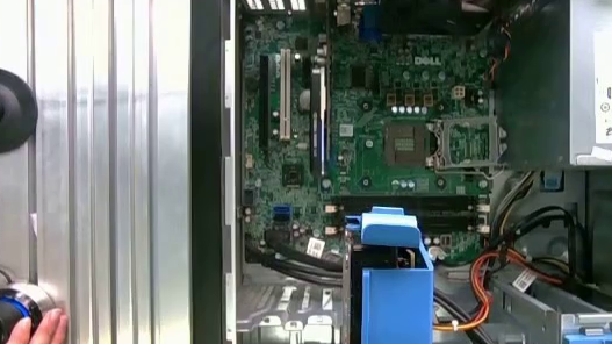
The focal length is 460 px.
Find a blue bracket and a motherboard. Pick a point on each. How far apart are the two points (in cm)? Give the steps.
Blue bracket: at (396, 295), depth ≈ 13.5 cm
Motherboard: at (358, 124), depth ≈ 45.3 cm
Offset in the image plane ≈ 9.6 cm
Depth offset = 45.3 − 13.5 = 31.8 cm
Total distance = √(offset in the image plane² + depth offset²) = √(9.6² + 31.8²) = 33.2 cm
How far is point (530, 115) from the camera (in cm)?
38.4
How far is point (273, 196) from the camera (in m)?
0.448
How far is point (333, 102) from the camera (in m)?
0.451
